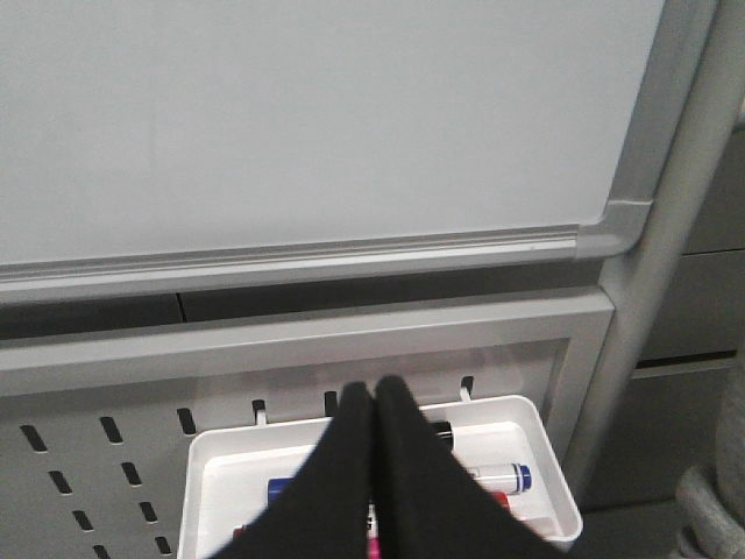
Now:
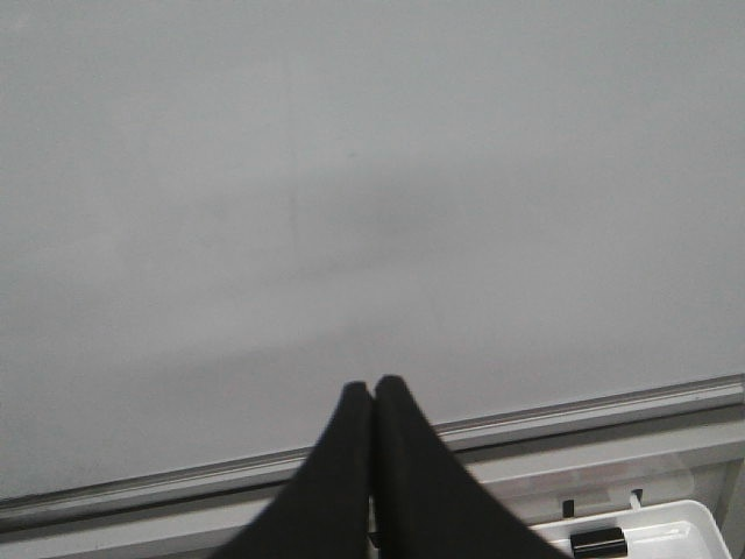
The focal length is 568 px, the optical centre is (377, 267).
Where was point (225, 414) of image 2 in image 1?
out of view
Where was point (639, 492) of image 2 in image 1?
[470, 380]
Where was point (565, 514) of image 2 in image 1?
hidden
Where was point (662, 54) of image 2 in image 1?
out of view
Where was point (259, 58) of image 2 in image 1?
out of view
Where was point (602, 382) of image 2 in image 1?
[442, 218]
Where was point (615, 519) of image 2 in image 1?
[445, 411]
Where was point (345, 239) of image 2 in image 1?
out of view
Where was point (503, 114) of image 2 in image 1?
out of view
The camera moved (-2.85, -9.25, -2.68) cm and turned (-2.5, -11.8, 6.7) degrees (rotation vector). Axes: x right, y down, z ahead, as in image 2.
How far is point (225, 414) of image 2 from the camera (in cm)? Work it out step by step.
Match in image 1: out of view, so can't triangulate
Depth ≈ 26.4 cm
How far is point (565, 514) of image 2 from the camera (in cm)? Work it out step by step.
Match in image 1: hidden, so can't triangulate
Depth ≈ 35.8 cm
